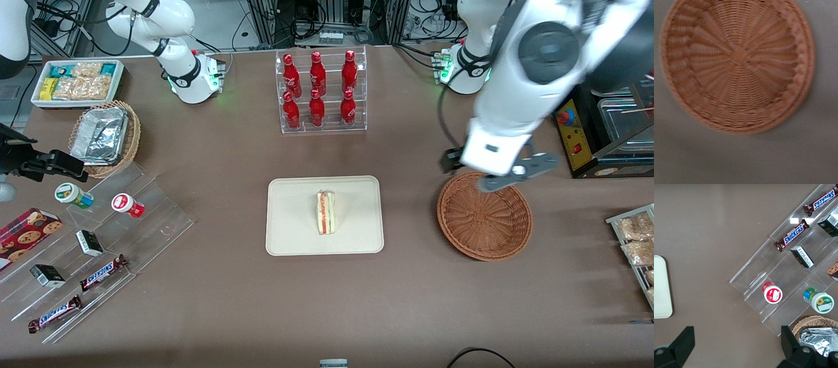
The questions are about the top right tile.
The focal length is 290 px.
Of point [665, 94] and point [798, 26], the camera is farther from point [665, 94].
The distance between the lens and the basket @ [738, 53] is 57.6 centimeters.
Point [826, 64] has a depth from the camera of 54.3 centimeters.
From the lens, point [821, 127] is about 56.9 centimeters away.
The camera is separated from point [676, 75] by 59.5 centimeters.
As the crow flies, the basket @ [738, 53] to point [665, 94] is 19.6 centimeters.
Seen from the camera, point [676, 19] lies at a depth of 56.8 centimeters.
